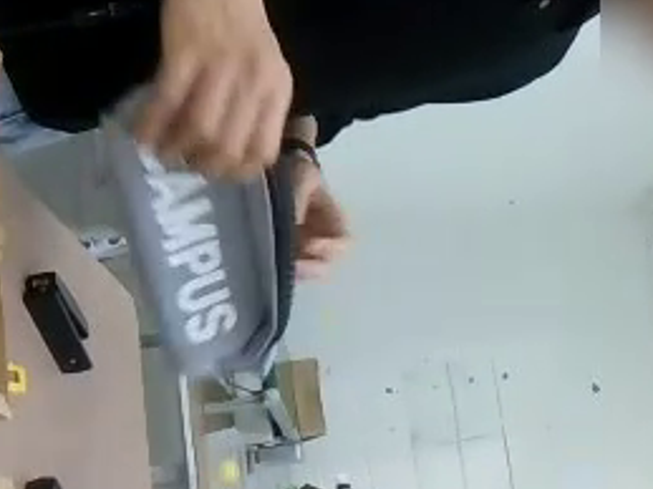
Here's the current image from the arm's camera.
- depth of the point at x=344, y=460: 11.9 ft.
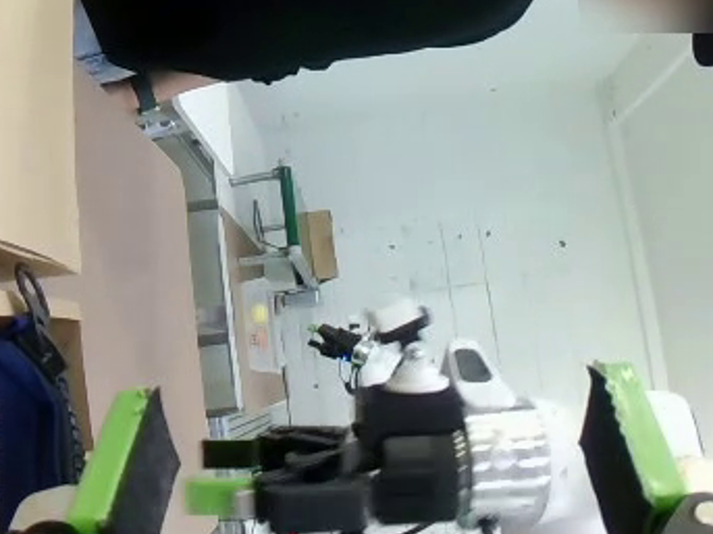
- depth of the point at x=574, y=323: 11.9 ft.
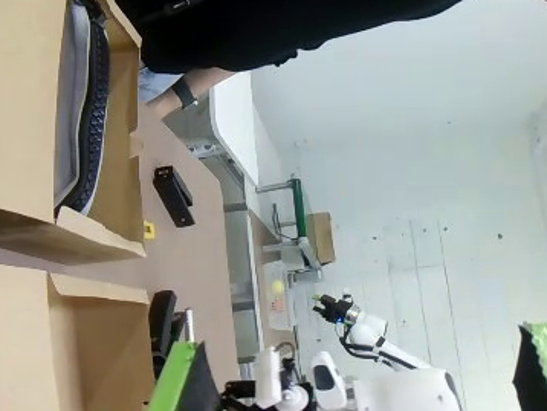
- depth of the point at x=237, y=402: 2.2 ft.
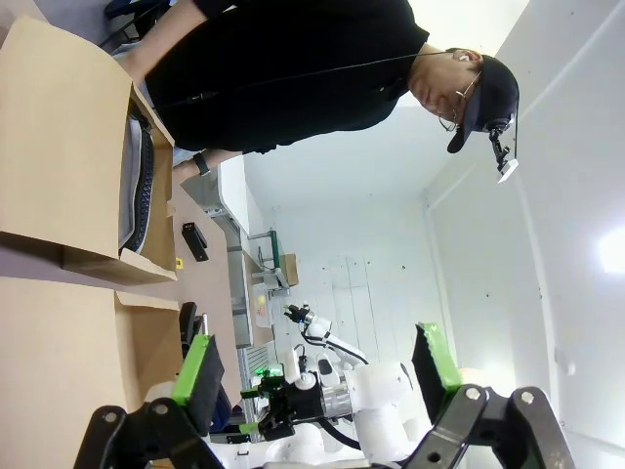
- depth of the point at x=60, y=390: 0.7 ft.
